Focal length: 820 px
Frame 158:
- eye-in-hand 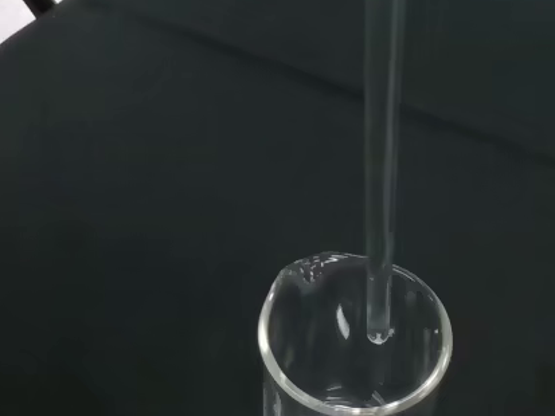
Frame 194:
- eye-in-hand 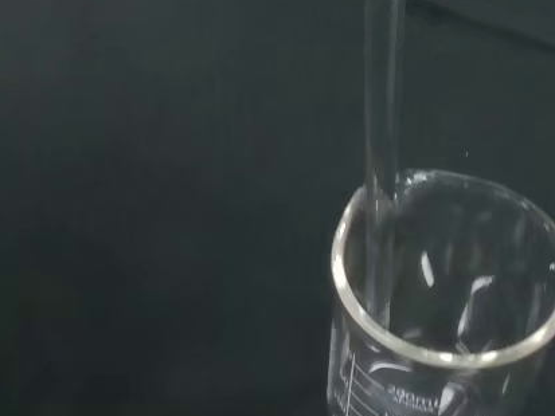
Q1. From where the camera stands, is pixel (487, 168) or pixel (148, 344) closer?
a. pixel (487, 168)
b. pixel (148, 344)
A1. b.

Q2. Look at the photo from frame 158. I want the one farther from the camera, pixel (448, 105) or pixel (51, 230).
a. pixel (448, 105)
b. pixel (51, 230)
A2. a.

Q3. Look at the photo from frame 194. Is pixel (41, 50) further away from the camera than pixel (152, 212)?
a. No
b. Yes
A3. b.

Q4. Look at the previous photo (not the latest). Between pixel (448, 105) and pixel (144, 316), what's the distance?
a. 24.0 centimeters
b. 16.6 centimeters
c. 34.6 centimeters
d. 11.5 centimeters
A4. a.

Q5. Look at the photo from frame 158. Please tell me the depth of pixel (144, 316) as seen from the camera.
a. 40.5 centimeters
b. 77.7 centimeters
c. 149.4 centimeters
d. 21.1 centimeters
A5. a.

